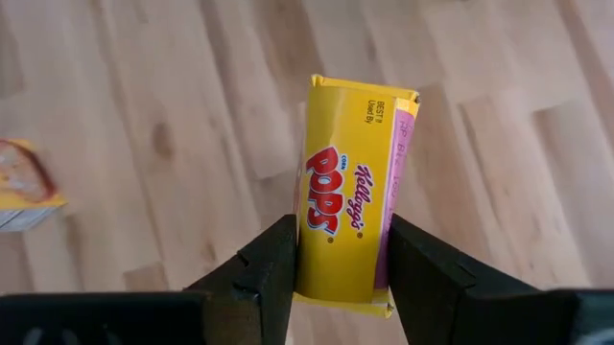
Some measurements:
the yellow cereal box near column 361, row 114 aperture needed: 3 centimetres
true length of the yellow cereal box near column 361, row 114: 7 centimetres
